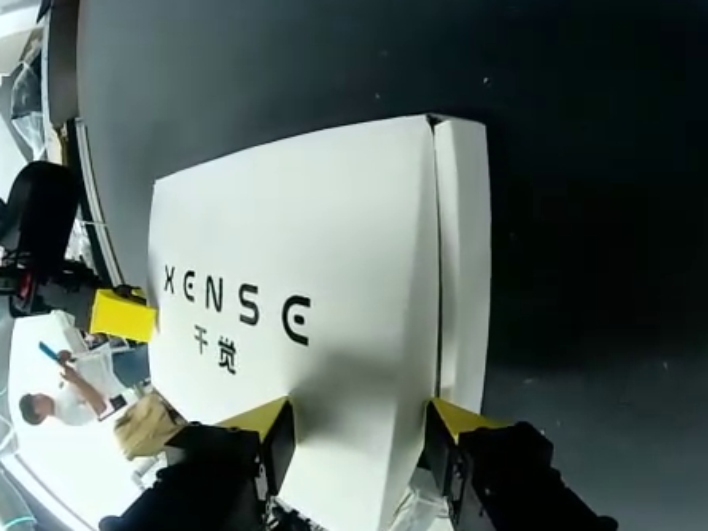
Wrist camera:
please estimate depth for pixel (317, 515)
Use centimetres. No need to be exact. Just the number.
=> 11
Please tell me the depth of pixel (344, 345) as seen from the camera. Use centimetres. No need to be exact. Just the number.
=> 10
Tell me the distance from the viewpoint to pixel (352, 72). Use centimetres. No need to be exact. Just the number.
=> 13
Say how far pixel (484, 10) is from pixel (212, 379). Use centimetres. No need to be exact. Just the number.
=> 20
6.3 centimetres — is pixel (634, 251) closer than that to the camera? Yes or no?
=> No
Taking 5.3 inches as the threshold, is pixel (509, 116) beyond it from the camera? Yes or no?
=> No
